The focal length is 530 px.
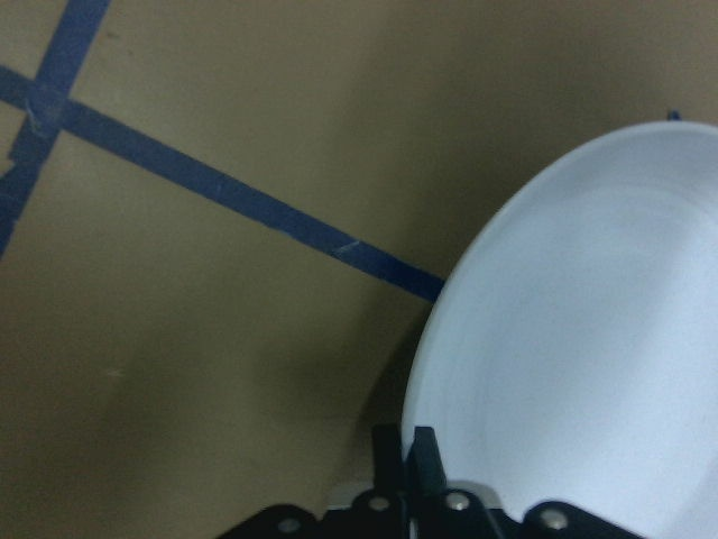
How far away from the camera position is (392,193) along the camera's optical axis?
0.647 feet

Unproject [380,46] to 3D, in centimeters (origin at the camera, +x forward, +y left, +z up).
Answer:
(18.2, -0.4, 7.7)

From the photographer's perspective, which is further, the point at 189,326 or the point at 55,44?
the point at 189,326

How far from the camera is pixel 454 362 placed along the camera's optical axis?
0.601 ft

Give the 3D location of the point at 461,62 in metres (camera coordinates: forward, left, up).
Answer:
(0.191, -0.034, 0.075)

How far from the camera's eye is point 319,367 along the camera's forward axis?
0.21m

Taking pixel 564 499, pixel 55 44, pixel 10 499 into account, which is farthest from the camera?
pixel 564 499

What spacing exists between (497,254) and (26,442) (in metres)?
0.18

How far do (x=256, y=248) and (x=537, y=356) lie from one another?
0.368 ft

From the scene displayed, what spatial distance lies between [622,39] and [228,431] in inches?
8.57

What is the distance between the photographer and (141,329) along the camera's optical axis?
0.18 m

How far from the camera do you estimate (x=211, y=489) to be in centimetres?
20.7

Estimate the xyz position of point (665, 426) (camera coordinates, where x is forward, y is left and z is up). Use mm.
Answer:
(220, -125, -67)

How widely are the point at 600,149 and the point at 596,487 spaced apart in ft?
0.44

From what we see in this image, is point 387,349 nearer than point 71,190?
No

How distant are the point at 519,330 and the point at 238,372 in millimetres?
106

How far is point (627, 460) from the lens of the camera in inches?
8.56

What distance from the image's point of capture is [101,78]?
0.16 metres

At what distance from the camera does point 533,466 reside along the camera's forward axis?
203mm

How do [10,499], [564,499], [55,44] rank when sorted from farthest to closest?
1. [564,499]
2. [10,499]
3. [55,44]

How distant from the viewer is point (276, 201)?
0.612 feet

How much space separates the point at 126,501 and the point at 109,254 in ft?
0.31

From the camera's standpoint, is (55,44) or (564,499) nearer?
(55,44)
